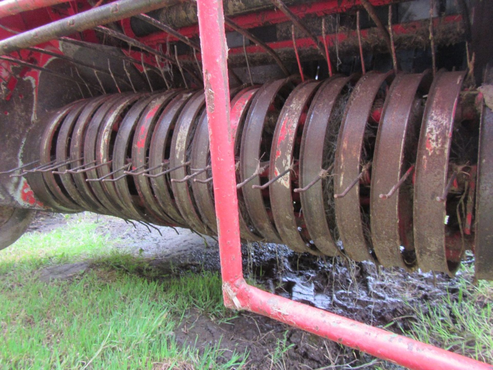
Prompt: Checking: how far is the rusty metal roller from my camera right now in centimetres? Round it. Just the number.
Response: 136

